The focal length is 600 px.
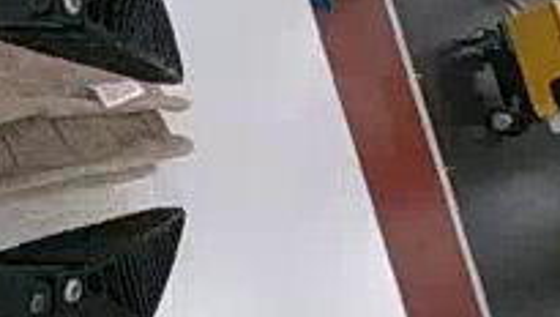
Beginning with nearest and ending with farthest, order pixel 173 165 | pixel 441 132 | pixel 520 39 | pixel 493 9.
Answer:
pixel 173 165
pixel 441 132
pixel 520 39
pixel 493 9

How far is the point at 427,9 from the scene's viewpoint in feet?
12.24

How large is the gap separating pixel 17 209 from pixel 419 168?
104.37 inches

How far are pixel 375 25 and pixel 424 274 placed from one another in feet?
4.07

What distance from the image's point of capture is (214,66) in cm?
40.9

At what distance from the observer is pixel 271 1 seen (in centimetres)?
48.7

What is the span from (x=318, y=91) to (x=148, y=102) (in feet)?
0.70

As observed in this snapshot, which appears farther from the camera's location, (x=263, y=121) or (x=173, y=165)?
(x=263, y=121)

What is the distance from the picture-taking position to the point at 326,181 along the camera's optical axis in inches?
18.39

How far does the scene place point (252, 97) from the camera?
43.0 cm

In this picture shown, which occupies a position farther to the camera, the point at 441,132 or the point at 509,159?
the point at 509,159

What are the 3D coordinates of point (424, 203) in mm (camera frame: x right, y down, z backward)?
(686, 214, -2738)

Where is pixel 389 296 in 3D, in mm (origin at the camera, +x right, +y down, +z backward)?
(91, 114, -485)

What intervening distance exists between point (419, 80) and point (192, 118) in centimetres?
296.4

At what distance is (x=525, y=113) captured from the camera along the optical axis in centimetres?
389.8

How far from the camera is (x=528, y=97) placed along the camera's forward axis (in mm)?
3833

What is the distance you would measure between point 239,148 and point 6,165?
0.16 meters

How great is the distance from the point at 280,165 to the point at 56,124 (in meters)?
0.18

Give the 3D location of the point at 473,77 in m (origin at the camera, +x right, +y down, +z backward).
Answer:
(1.421, -0.591, -4.170)

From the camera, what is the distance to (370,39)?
9.217 ft

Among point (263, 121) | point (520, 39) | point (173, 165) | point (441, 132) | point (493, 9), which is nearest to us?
point (173, 165)

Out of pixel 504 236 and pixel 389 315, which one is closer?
pixel 389 315

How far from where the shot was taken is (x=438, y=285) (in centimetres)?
257.8
